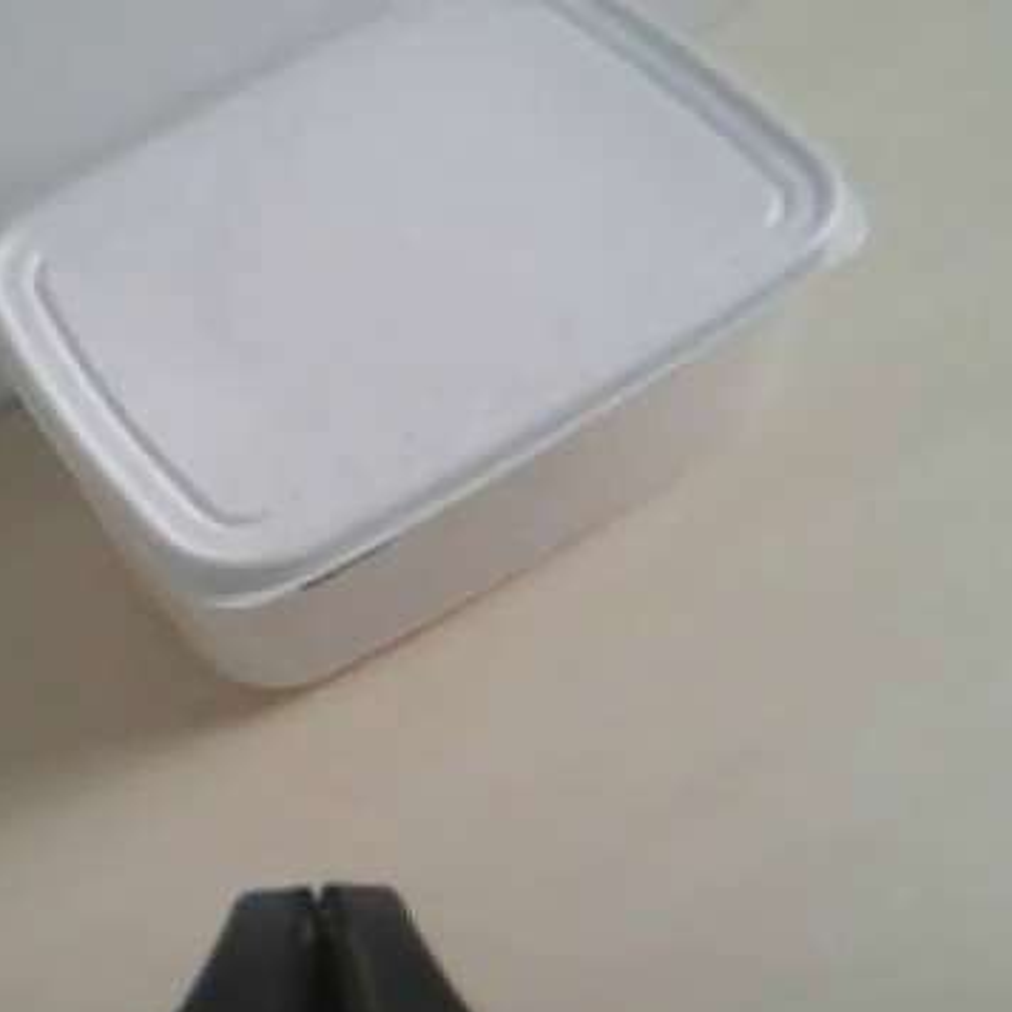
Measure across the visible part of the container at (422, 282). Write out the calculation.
True span ~ 14.8 cm
Edges: (300, 60), (579, 539)
Span in the image = sqrt((579 - 300)**2 + (539 - 60)**2) = 554 px
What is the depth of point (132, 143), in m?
0.363
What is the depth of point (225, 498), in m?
0.302
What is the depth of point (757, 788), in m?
0.325
